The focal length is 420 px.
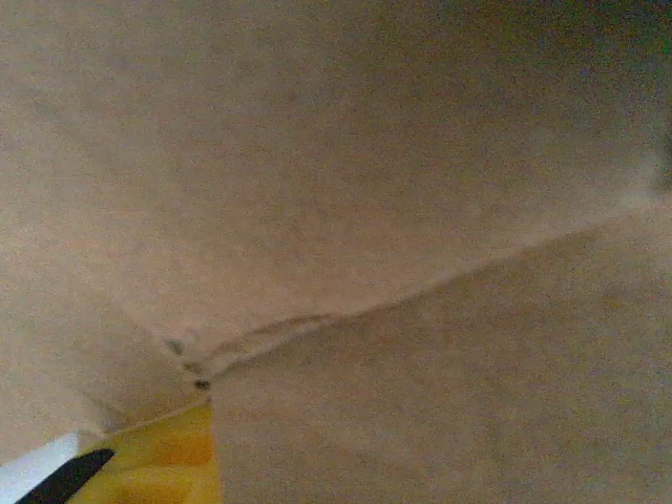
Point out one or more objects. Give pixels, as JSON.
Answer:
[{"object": "cardboard", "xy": [399, 209]}]

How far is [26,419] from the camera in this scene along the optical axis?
108 millimetres

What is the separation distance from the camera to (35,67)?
0.346 feet

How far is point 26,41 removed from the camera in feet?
0.341
